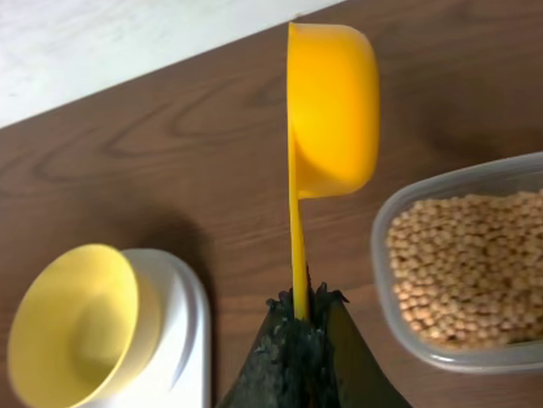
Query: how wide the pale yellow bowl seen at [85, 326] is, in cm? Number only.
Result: 11.8
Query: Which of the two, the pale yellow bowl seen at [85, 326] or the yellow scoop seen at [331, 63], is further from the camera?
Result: pale yellow bowl
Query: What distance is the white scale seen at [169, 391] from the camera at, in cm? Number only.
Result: 32.2
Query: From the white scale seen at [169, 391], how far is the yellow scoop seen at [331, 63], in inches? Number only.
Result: 11.9
